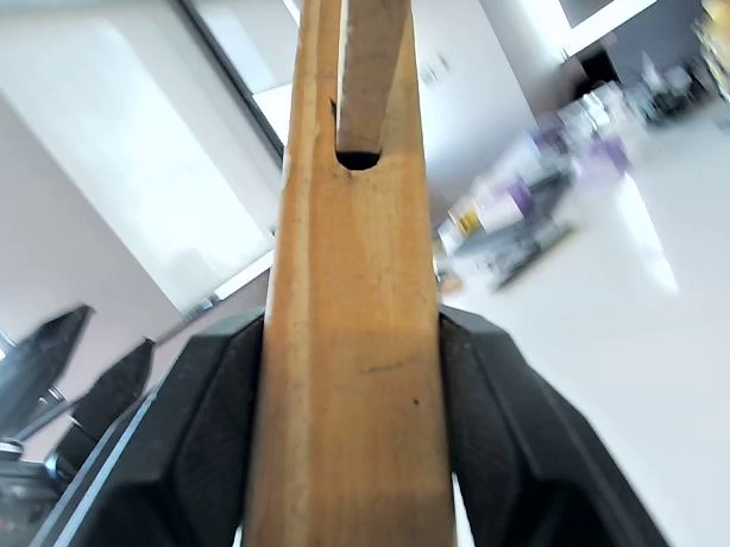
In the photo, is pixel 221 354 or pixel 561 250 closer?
pixel 221 354

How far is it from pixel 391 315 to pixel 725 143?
2.865 ft

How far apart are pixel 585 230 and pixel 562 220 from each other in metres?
0.095

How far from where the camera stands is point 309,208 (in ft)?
0.306

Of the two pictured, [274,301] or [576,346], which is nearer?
[274,301]

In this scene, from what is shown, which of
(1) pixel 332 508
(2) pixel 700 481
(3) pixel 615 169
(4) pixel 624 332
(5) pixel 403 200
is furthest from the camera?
(3) pixel 615 169

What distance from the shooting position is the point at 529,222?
80.1 centimetres

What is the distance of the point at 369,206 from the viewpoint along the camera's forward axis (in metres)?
0.095

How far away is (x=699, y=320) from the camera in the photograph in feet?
1.150

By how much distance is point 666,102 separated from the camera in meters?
0.861

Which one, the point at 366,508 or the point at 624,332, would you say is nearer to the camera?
the point at 366,508

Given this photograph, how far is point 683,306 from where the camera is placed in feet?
1.239

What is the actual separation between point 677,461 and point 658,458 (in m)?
0.012

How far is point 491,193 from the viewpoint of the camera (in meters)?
0.907

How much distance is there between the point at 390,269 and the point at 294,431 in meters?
0.043

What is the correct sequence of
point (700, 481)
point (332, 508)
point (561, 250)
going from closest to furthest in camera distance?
point (332, 508)
point (700, 481)
point (561, 250)

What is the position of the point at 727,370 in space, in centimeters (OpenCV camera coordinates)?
(29.3, 7.9, 29.0)

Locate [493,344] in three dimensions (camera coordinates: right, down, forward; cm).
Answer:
(2.6, 1.4, 7.1)

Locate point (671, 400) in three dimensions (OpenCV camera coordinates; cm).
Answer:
(25.3, 10.5, 29.5)

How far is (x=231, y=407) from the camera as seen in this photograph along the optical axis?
0.069 m

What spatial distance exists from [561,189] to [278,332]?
0.987m

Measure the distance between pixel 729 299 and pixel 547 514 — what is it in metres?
0.443

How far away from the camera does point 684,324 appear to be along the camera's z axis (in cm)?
35.6
